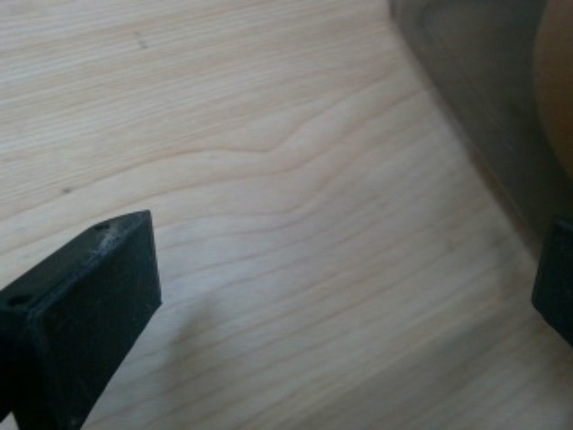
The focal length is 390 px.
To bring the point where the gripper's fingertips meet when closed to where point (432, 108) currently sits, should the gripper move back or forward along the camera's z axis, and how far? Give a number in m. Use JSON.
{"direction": "forward", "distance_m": 0.029}

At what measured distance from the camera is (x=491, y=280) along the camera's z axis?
4.35 inches

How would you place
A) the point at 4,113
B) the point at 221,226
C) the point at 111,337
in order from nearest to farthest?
1. the point at 111,337
2. the point at 221,226
3. the point at 4,113

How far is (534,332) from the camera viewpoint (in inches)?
4.06

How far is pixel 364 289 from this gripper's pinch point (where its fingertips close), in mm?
15

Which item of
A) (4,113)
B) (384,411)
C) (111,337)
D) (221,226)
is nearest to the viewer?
(111,337)

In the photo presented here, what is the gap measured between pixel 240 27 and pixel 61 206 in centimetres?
10.1

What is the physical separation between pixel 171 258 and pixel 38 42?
11.7cm

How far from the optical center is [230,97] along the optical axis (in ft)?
0.481

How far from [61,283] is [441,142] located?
12.1cm

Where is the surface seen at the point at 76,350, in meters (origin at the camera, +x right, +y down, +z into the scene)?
(-0.033, 0.022, 0.064)

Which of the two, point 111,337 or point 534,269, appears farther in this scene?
point 534,269

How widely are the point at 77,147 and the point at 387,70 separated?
4.63 inches

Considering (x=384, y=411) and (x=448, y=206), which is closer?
(x=384, y=411)

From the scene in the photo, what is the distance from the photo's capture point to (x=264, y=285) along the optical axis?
0.112 m

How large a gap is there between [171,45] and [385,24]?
91 mm

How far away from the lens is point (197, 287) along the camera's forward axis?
11.2cm

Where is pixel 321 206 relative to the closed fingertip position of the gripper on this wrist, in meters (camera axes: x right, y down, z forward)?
(-0.005, -0.010, 0.011)

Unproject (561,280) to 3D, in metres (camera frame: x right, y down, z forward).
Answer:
(0.056, 0.013, 0.075)

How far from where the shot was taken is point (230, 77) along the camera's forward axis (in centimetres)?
15.2

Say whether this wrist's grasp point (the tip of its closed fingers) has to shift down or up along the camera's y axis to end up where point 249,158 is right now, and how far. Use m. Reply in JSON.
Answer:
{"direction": "up", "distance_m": 0.027}

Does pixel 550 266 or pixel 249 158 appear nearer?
pixel 550 266

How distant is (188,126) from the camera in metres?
0.140

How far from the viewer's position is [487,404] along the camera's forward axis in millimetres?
95

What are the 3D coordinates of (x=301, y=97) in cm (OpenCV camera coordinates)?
(0.6, -4.4, 14.6)

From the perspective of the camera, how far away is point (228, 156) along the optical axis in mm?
134

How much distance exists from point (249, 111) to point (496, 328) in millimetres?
107
